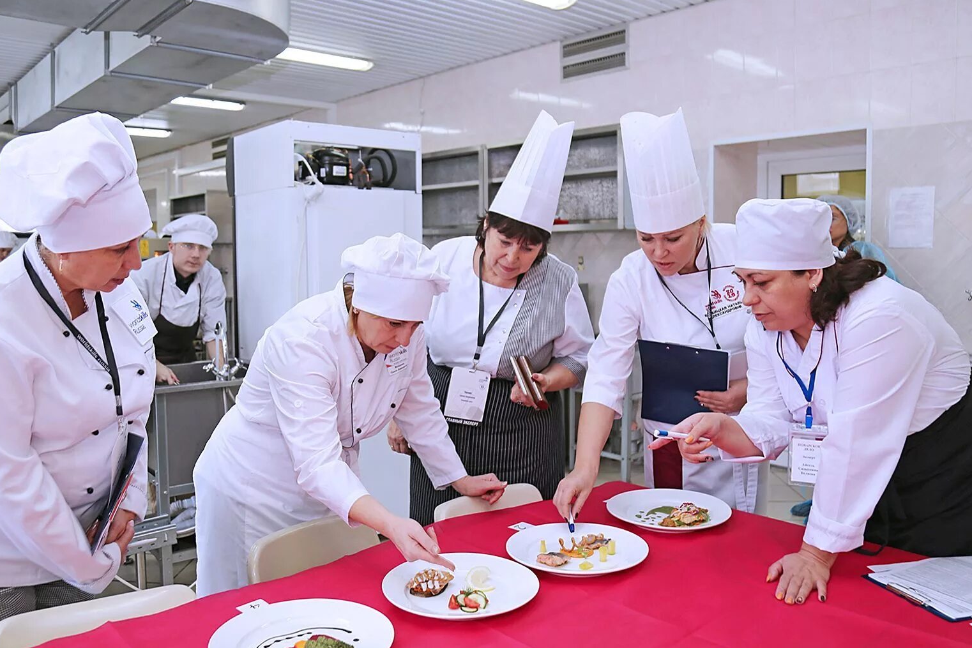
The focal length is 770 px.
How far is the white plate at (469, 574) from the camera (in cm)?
149.3
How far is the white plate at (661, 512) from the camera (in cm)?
201.8
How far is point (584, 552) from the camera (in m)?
1.72
